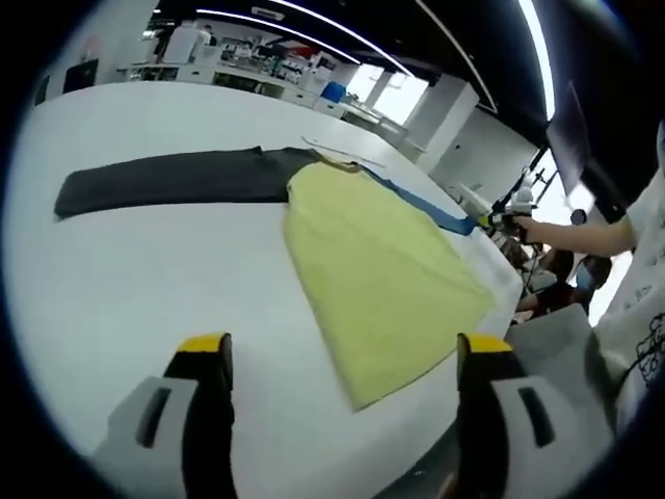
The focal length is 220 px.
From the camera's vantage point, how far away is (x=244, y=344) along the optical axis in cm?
12.7

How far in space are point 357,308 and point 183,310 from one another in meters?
0.149

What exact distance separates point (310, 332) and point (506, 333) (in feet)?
1.265

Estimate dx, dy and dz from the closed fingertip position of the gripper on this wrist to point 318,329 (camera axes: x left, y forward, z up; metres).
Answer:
(0.017, 0.041, -0.018)

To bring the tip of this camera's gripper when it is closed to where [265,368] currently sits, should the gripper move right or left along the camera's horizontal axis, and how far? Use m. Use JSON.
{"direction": "left", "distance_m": 0.048}

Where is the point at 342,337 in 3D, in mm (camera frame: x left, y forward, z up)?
(0, 168, -76)

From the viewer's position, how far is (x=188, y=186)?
0.199 m

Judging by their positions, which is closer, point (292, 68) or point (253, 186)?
point (253, 186)

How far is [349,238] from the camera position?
0.271 metres

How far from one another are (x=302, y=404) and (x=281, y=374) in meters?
0.026

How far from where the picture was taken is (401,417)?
0.428 feet

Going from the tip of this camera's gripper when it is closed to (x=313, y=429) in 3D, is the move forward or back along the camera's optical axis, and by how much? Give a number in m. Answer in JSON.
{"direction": "back", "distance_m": 0.022}

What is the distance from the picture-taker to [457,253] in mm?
424

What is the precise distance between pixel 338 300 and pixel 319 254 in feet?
0.182

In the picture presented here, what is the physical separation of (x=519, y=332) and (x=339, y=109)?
8.859ft

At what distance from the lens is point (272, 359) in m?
0.129

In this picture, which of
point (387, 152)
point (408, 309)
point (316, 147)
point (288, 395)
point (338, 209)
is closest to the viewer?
point (288, 395)

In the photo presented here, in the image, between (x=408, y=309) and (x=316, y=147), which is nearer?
(x=408, y=309)

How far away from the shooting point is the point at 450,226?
1.804 feet

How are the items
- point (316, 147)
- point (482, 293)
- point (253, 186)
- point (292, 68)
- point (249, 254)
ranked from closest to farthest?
point (249, 254), point (253, 186), point (482, 293), point (316, 147), point (292, 68)

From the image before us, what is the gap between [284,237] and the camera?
22.2 centimetres

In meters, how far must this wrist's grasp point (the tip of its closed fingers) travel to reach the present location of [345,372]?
0.051

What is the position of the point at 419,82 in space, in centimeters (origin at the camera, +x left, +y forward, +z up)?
(-211.6, 456.7, 443.2)

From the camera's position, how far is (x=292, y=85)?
2005 mm

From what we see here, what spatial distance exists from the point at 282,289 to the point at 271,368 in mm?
69

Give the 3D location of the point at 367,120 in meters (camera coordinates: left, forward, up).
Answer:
(-0.358, 2.790, 1.777)

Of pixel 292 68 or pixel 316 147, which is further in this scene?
pixel 292 68
